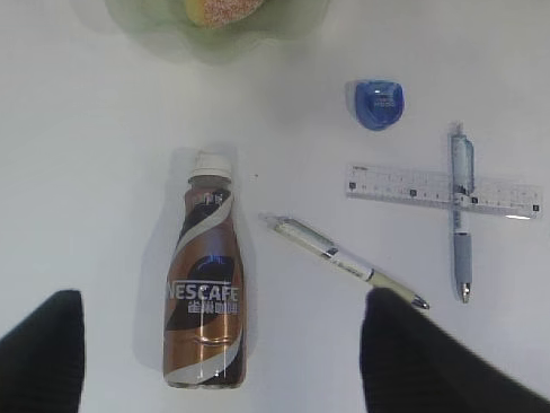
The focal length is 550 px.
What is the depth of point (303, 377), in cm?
42.6
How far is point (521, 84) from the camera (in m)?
0.49
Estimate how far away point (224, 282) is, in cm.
37.6
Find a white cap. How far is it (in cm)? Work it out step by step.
Location: (209, 164)
Opposite edges: (196, 164), (231, 167)
Apparent size = sqrt((231 - 196)^2 + (167 - 164)^2) = 35 px
True size ≈ 2.6 cm
Depth = focal length * true size / apparent size = 550 * 2.6 / 35 = 40.9 cm
